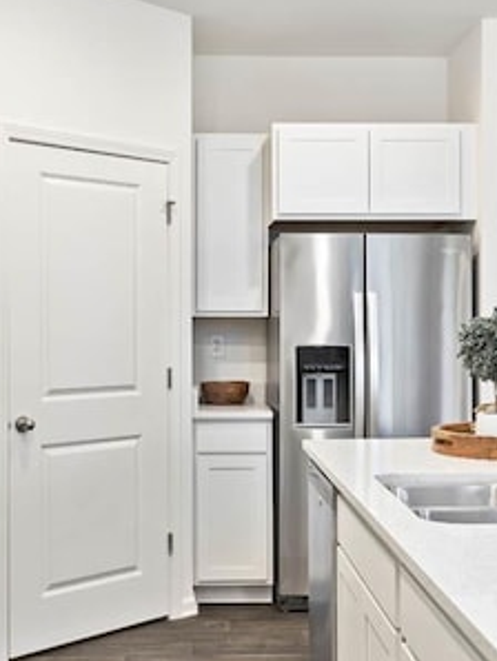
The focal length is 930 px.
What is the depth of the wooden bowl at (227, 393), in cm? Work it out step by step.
Edges: (199, 393), (250, 393)
True size ≈ 24.9 cm
Apparent size = 250 − 199 = 51 px
Depth = focal length × true size ÷ apparent size = 930 × 24.9 ÷ 51 = 454.1 cm
